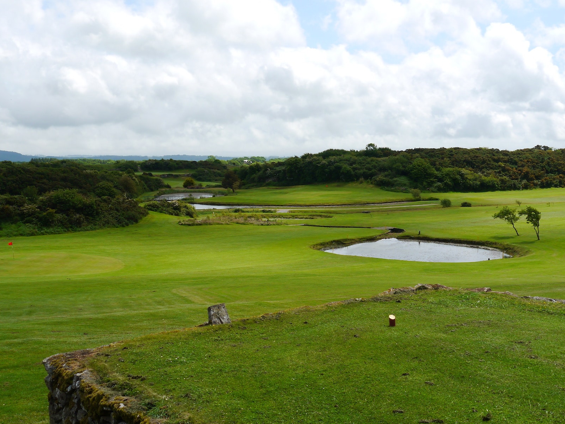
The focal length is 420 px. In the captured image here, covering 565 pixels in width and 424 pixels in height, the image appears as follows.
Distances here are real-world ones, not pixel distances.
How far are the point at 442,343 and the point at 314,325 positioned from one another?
3.50 meters

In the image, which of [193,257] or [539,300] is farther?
[193,257]

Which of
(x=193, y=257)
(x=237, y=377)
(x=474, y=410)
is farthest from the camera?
(x=193, y=257)

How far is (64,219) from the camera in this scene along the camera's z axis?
58431 millimetres

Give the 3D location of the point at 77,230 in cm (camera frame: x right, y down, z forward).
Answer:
(-2822, 252, 5816)

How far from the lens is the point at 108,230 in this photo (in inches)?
2317

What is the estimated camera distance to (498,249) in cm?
4611

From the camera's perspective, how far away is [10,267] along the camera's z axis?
3152 cm

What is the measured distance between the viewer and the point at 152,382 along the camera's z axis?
8428 mm

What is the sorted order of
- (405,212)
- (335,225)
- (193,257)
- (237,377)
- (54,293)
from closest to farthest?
(237,377)
(54,293)
(193,257)
(335,225)
(405,212)

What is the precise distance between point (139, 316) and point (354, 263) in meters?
22.4

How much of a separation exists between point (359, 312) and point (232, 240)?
38.8m

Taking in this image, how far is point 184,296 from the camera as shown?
2267cm

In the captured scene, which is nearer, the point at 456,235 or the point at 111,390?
the point at 111,390

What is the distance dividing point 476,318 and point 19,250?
41.8 meters

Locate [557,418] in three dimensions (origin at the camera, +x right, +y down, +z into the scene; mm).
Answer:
(4525, 3406, 6990)

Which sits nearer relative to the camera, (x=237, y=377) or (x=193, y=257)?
(x=237, y=377)

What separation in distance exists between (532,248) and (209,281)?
3358 centimetres

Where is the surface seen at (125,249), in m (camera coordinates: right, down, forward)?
(-16.47, 3.97, 44.51)

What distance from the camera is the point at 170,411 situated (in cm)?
733

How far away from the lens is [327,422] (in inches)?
281

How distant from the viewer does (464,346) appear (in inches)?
404

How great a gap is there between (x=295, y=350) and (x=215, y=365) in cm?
200
